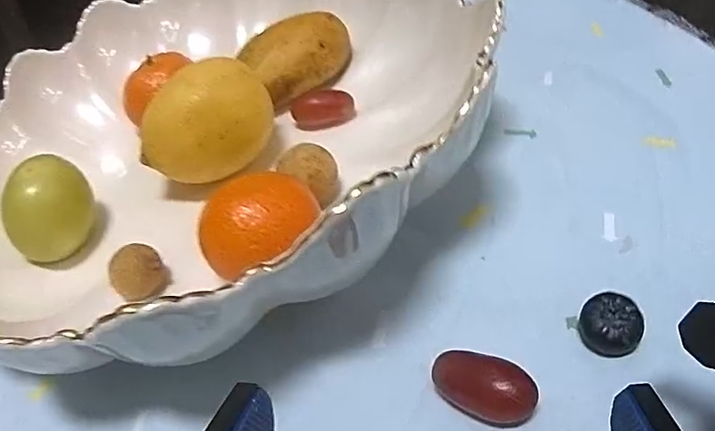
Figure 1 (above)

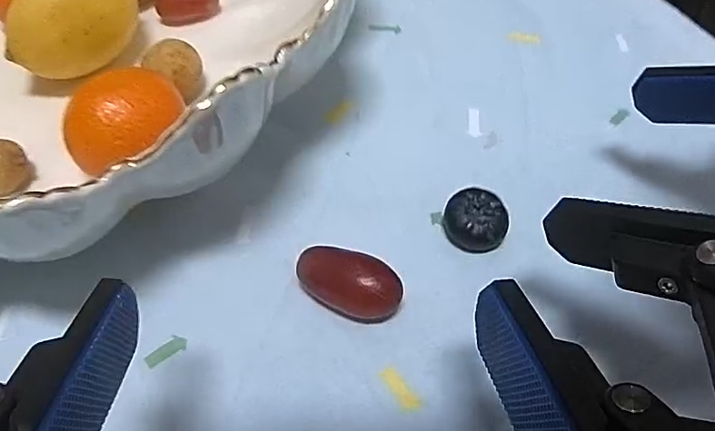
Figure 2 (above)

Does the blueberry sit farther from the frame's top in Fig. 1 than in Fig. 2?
yes

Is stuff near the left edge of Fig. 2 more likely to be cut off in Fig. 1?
no

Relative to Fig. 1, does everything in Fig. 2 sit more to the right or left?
left

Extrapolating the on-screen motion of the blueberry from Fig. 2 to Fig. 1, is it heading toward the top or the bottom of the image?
the bottom

